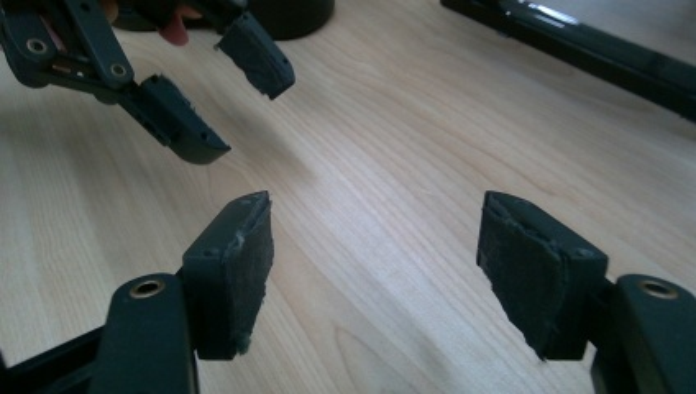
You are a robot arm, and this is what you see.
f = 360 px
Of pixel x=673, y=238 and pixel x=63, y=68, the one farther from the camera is pixel x=673, y=238.
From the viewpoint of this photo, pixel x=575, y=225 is seven inches away.
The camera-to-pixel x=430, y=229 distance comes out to seven inches.
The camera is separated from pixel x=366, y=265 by seven inches.
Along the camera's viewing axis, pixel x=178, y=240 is seven inches out.
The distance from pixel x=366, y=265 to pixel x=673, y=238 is six inches.
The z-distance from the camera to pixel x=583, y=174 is seven inches.
